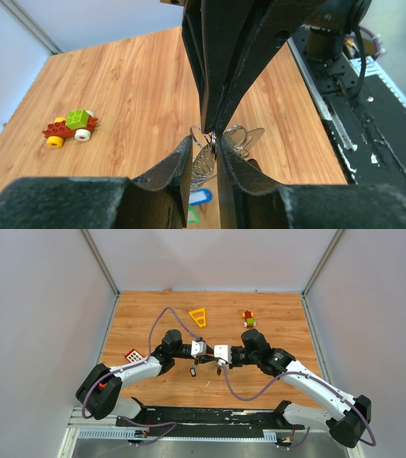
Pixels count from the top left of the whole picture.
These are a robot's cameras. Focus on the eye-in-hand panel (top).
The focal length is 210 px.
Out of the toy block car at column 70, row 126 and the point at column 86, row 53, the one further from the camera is the point at column 86, row 53.
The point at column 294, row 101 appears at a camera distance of 15 in.
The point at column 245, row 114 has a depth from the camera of 15 in.
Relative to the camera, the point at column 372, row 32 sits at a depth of 17 in.
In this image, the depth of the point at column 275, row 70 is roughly 17 in.
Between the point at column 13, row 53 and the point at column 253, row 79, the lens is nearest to the point at column 253, row 79.
